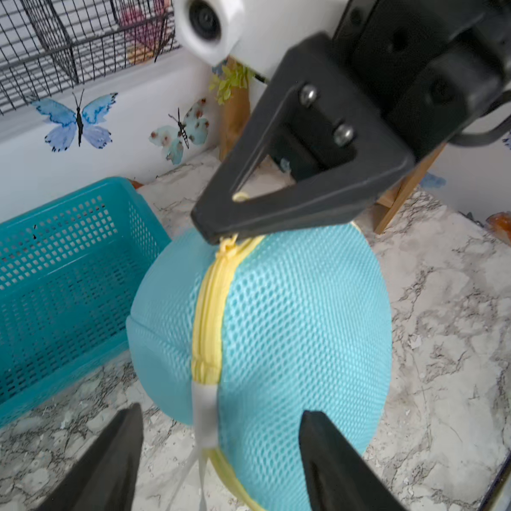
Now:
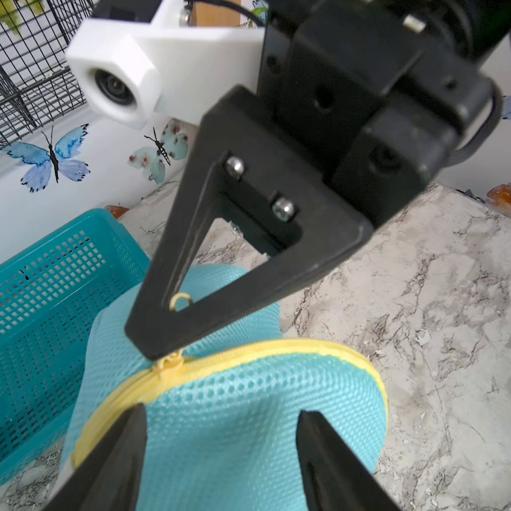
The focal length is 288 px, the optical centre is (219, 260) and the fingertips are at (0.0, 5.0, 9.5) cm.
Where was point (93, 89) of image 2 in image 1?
[185, 20]
